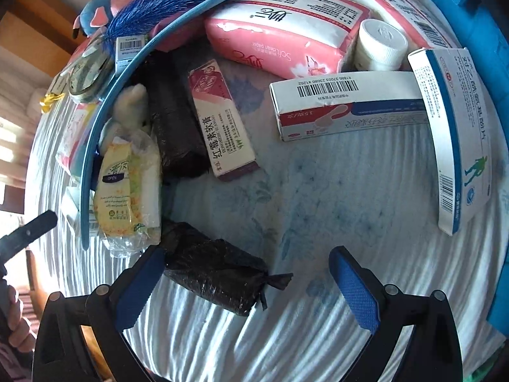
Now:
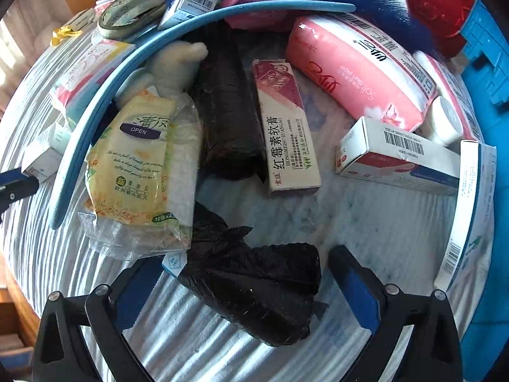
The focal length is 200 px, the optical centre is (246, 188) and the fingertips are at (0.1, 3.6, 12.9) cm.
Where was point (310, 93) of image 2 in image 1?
[247, 77]
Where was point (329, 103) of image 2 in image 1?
[267, 77]
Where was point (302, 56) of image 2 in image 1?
[225, 49]
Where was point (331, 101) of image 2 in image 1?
[268, 75]
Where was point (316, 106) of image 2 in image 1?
[253, 86]
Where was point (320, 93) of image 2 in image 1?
[256, 73]
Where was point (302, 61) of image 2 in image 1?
[228, 53]
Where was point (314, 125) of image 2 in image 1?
[254, 105]
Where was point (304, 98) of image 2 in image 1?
[241, 84]
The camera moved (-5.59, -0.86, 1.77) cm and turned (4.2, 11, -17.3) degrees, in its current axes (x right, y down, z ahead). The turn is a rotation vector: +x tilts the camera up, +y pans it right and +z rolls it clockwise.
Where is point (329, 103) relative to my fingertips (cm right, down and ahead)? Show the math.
Same point in image 1: (267, 77)
Lens distortion: too large to triangulate
Depth ≈ 14.3 cm
Right of the camera ≈ 6.8 cm
Down from the camera ≈ -7.0 cm
Offset = (right, down, depth) - fingertips = (6.8, -7.0, 14.3) - (0.1, 3.6, 12.9) = (6.7, -10.6, 1.4) cm
If I closed now, would that point be between the fingertips? no
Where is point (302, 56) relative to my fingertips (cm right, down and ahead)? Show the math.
Same point in image 1: (225, 49)
Lens distortion: too large to triangulate
Depth ≈ 13.6 cm
Right of the camera ≈ 4.7 cm
Down from the camera ≈ -11.1 cm
Offset = (right, down, depth) - fingertips = (4.7, -11.1, 13.6) - (0.1, 3.6, 12.9) = (4.6, -14.7, 0.7) cm
If I closed now, would that point be between the fingertips? no
